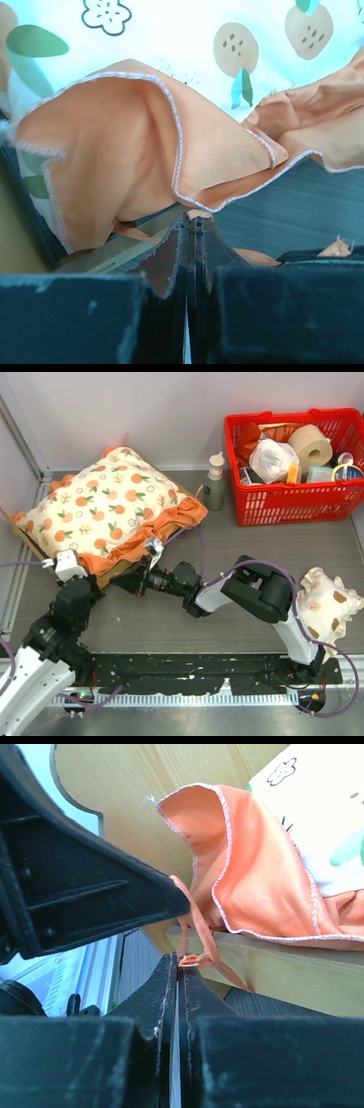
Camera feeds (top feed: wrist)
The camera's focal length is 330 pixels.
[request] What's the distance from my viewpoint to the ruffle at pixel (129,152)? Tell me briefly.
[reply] The depth is 165 mm.
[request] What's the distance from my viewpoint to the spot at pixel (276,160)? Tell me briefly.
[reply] The depth is 187 mm.
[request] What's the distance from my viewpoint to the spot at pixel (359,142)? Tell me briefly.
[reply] The depth is 230 mm.
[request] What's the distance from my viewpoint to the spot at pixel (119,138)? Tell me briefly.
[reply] The depth is 162 mm.
